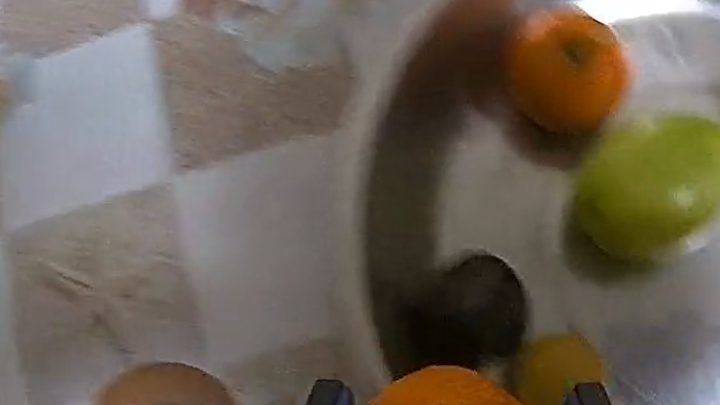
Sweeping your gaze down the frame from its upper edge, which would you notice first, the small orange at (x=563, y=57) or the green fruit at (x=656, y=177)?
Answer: the small orange
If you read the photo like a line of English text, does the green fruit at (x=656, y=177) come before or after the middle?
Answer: after
